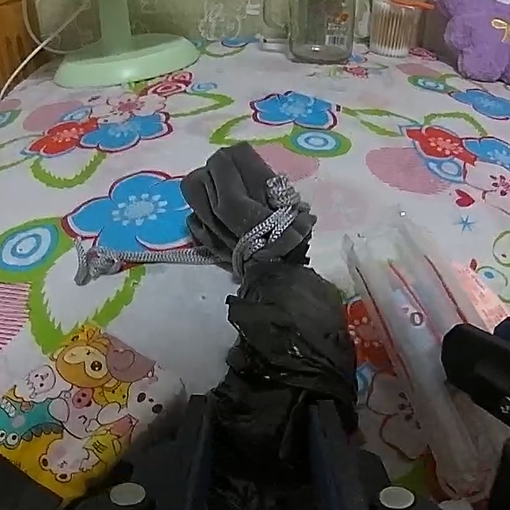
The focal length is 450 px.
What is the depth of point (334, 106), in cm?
35.7
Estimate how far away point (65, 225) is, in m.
0.236
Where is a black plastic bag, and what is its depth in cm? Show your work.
Position in the image: (290, 358)
Opposite edges: (210, 401), (354, 407)
Span in pixels = √((354 - 210)² + (407 - 401)²) = 144 px
Real span ≈ 4.1 cm
Distance = focal length · real span / span in pixels = 450 · 4.1 / 144 = 12.8 cm
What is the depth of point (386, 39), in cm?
50.1
